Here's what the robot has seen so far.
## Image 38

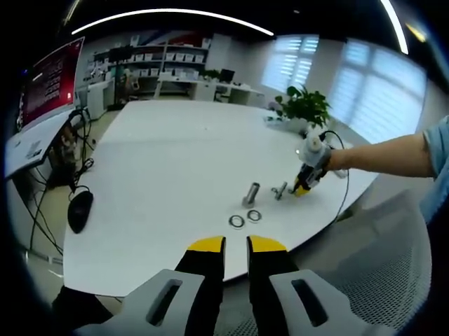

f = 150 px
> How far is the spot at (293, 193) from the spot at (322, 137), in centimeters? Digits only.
20.7
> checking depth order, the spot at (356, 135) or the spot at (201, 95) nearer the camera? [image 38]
spot at (356, 135)
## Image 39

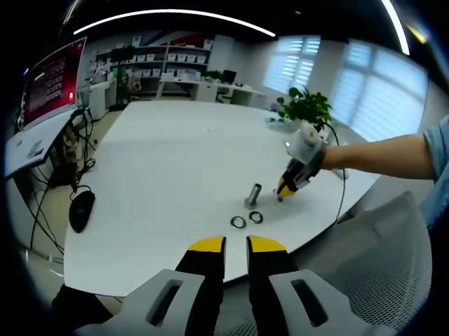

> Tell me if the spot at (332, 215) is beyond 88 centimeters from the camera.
Nope.
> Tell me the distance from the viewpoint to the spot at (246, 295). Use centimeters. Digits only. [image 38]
19.0
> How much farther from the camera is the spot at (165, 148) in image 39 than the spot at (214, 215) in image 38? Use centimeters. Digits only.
15.9
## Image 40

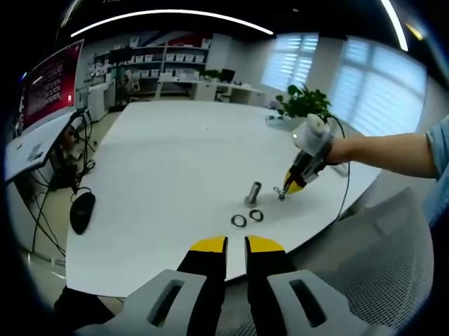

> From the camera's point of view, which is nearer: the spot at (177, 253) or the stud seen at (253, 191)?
spot at (177, 253)
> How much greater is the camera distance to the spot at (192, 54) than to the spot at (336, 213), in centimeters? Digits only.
349.6
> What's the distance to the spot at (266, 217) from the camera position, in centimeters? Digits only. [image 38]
34.4
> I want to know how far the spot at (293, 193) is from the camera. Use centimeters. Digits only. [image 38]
44.4
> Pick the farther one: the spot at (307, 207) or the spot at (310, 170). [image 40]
spot at (307, 207)
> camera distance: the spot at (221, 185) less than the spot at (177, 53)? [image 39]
Yep.
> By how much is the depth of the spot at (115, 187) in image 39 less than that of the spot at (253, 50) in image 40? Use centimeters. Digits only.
371.8
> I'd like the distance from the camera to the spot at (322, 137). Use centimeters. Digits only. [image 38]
30.6
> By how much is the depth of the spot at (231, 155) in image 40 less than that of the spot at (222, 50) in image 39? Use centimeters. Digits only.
353.5
